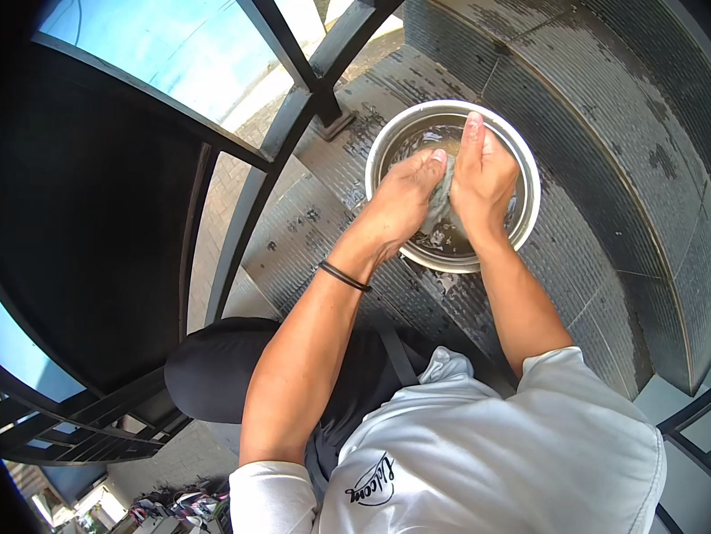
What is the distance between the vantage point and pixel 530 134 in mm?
329

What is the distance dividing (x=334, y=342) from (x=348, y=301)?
0.04 metres

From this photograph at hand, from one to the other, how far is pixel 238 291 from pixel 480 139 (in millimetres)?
791

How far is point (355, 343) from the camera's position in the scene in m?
0.42

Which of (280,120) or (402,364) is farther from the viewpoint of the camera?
(402,364)

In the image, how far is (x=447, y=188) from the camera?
0.25 m

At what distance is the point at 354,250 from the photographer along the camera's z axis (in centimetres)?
23.9

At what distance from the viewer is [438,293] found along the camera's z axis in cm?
40.5

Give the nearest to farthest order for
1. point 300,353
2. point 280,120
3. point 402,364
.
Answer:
point 300,353 < point 280,120 < point 402,364

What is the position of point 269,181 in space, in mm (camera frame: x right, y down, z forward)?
(-137, -134, 405)

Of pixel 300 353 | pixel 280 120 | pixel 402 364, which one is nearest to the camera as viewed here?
pixel 300 353

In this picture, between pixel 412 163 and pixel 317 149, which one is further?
pixel 317 149

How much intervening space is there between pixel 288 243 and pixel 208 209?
2.39 meters

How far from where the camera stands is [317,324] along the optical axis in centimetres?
23.5

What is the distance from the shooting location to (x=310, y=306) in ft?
0.78

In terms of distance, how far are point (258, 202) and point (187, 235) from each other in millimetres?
138

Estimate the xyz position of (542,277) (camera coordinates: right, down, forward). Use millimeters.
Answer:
(303, 16, 371)

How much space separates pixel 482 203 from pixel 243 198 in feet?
1.20

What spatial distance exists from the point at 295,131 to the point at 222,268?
34.6 centimetres

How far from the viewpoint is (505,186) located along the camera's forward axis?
22.5 centimetres

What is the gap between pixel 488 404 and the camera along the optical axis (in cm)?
21.6

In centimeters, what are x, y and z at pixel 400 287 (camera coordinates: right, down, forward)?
(9.4, 4.4, 57.4)

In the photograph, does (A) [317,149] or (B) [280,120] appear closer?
(B) [280,120]
